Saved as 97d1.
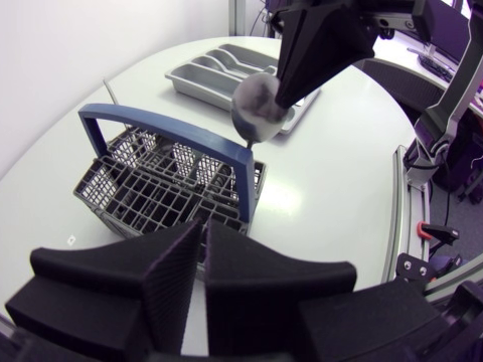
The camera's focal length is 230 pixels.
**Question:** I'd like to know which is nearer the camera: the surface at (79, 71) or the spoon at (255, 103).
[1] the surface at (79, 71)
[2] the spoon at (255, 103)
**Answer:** [2]

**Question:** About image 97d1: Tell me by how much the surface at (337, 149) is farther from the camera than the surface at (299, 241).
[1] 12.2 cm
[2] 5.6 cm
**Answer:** [1]

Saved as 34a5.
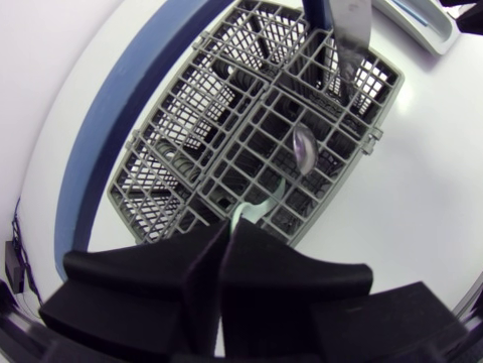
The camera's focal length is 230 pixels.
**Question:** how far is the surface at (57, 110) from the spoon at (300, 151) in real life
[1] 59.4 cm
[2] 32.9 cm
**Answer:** [1]

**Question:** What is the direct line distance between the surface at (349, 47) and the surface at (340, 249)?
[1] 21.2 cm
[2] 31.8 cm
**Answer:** [1]

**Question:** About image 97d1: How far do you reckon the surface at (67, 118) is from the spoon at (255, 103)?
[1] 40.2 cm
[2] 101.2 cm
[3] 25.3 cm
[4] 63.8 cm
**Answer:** [4]

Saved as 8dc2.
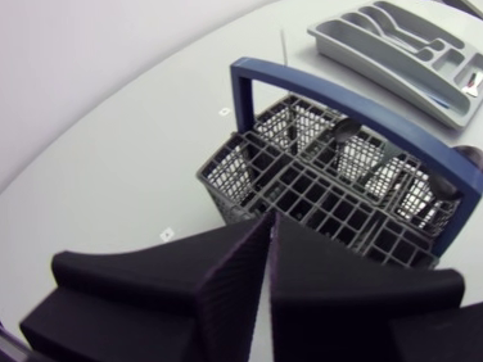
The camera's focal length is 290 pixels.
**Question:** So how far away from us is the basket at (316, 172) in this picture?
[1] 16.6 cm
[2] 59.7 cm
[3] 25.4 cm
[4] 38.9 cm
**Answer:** [3]

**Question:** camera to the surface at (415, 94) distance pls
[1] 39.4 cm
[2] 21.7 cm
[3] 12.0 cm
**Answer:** [1]

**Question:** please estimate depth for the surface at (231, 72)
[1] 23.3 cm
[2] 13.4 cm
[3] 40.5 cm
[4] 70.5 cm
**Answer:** [1]

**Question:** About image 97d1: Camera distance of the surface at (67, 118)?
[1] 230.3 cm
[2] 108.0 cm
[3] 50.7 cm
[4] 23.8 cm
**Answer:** [3]

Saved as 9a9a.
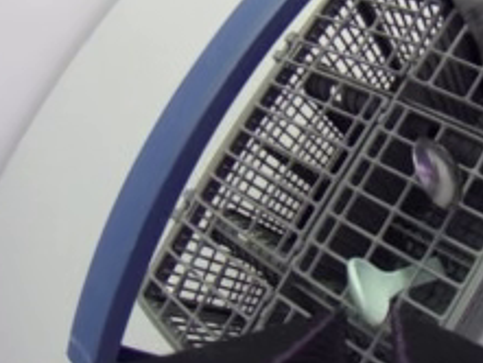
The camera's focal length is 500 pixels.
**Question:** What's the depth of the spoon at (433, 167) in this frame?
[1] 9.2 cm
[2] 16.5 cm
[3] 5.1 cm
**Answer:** [2]

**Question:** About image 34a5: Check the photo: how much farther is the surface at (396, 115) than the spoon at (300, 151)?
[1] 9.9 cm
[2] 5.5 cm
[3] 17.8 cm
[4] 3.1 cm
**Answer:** [1]

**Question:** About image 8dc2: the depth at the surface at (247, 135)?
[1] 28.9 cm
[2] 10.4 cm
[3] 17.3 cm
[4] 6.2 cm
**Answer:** [1]

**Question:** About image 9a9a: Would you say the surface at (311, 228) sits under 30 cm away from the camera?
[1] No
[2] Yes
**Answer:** [2]

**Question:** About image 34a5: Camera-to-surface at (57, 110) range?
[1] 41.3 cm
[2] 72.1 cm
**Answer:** [1]

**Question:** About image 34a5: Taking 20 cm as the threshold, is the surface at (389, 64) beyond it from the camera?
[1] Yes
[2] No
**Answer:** [2]

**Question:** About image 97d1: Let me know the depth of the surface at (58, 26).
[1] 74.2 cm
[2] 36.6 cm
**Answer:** [2]

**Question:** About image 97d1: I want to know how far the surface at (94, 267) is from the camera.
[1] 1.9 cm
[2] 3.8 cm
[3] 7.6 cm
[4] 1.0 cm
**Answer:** [2]

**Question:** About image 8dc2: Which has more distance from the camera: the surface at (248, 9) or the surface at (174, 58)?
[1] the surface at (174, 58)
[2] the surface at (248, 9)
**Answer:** [2]

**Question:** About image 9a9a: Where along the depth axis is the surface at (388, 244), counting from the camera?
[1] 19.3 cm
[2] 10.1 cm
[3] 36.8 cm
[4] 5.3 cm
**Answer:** [1]

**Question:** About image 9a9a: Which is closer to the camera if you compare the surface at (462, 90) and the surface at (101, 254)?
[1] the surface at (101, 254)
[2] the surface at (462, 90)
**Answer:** [1]

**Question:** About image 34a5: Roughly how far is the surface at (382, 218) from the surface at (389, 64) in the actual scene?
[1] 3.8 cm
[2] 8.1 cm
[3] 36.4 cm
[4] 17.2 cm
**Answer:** [4]

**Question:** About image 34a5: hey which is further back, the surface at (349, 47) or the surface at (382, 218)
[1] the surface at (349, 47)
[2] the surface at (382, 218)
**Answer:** [2]

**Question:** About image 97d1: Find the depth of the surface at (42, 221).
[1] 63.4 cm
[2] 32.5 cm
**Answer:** [2]

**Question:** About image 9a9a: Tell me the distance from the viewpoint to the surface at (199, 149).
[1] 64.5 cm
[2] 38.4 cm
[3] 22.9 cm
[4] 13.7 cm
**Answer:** [4]

